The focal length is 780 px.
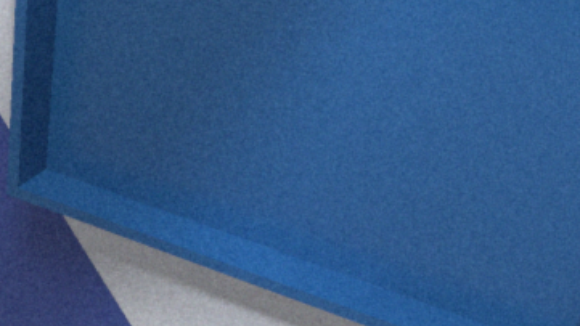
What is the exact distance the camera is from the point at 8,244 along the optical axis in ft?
1.333

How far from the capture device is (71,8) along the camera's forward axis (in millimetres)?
335

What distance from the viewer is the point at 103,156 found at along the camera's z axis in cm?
36.0

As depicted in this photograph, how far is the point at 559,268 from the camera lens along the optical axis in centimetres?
31.0

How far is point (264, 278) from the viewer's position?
1.086ft

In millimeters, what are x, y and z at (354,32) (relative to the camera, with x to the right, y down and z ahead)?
(25, -51, 299)

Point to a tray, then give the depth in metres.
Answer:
(400, 66), 0.298 metres

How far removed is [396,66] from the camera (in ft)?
0.981

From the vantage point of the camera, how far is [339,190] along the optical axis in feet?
1.076

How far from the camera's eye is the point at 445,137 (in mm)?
304
